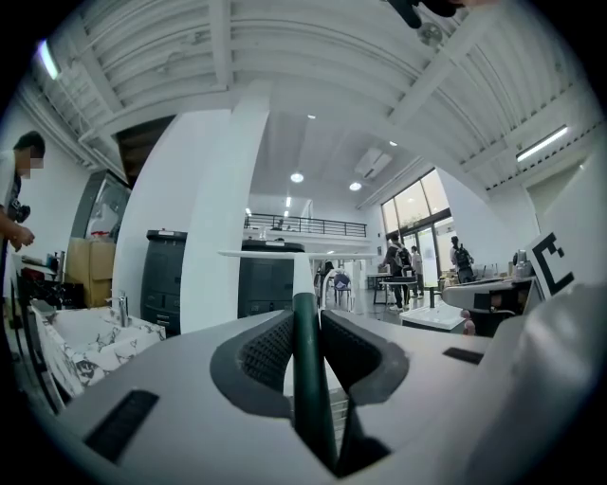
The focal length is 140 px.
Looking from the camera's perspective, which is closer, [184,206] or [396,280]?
[184,206]

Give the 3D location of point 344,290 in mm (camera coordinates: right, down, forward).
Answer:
(1056, 1353, 3656)

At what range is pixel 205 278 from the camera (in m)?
0.53

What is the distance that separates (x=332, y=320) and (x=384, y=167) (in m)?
6.87

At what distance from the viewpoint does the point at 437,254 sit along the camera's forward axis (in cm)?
390.5

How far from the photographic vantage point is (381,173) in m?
5.54

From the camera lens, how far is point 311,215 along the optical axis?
21.489 feet

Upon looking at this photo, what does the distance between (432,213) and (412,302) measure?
11.162ft

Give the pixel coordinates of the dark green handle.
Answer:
[306, 379]

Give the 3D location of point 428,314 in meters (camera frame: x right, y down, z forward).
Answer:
(0.866, 0.530, 0.758)

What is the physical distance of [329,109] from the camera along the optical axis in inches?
44.42

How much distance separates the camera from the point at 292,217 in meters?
6.47

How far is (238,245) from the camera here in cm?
74.1

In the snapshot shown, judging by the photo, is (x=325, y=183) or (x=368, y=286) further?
(x=325, y=183)

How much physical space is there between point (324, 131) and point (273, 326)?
551.1 cm

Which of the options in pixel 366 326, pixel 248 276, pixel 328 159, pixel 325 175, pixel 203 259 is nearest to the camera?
pixel 366 326

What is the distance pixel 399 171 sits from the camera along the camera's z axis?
4.56 metres

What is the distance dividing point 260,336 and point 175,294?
1101 mm
